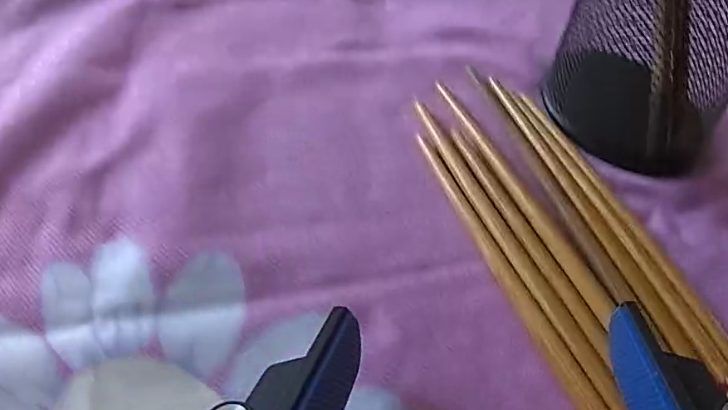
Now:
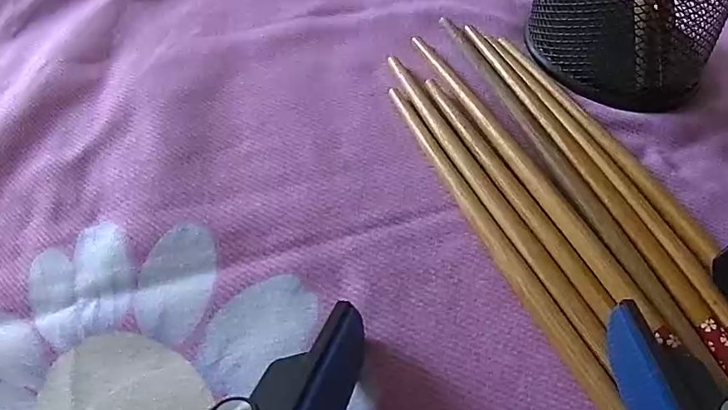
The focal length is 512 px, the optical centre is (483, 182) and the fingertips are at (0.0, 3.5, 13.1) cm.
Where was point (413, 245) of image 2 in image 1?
[440, 292]
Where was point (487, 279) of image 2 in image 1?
[509, 329]
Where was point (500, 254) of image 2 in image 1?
[521, 305]
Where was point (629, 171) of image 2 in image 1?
[636, 233]
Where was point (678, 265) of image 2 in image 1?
[680, 324]
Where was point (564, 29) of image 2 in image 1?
[583, 91]
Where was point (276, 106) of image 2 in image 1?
[304, 141]
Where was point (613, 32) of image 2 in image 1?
[629, 98]
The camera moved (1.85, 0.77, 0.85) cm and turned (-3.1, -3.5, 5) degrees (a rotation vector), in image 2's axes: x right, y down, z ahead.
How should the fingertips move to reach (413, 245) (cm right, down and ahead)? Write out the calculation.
Match in image 1: (440, 292)
Lens distortion: small
Corrected for the turn = (440, 292) rotated by (3.1, 3.5, -5) degrees = (480, 265)
Parallax in x = 480 − 413 = 67 px
Pixels from centre = 480 − 483 = -3 px
Depth = (focal length × move right − pixels from centre × move ahead) ÷ parallax = (512 × 1.85 − (-3) × 0.85) ÷ 67 = (947.2 − (-2.55)) ÷ 67 = 949.75 ÷ 67 = 14.2 cm
Right of the camera = (x − centre x) × depth ÷ focal length = (413 − 483) × 14.2 ÷ 512 = -1.9 cm
Down from the camera = (y − centre y) × depth ÷ focal length = (245 − 182) × 14.2 ÷ 512 = 1.7 cm
Offset = (right, down, depth) − fingertips = (-1.9, 1.7, 14.2) − (0.0, 3.5, 13.1) = (-1.9, -1.8, 1.1) cm
Between the fingers? no
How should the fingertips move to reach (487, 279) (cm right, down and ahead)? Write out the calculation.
Match in image 1: (509, 329)
Lens distortion: small
Corrected for the turn = (509, 329) rotated by (3.1, 3.5, -5) degrees = (551, 296)
Parallax in x = 551 − 487 = 64 px
Pixels from centre = 551 − 483 = 68 px
Depth = (focal length × move right − pixels from centre × move ahead) ÷ parallax = (512 × 1.85 − 68 × 0.85) ÷ 64 = (947.2 − 57.8) ÷ 64 = 889.4 ÷ 64 = 13.9 cm
Right of the camera = (x − centre x) × depth ÷ focal length = (487 − 483) × 13.9 ÷ 512 = 0.1 cm
Down from the camera = (y − centre y) × depth ÷ focal length = (279 − 182) × 13.9 ÷ 512 = 2.6 cm
Offset = (right, down, depth) − fingertips = (0.1, 2.6, 13.9) − (0.0, 3.5, 13.1) = (0.1, -0.9, 0.8) cm
Between the fingers? maybe
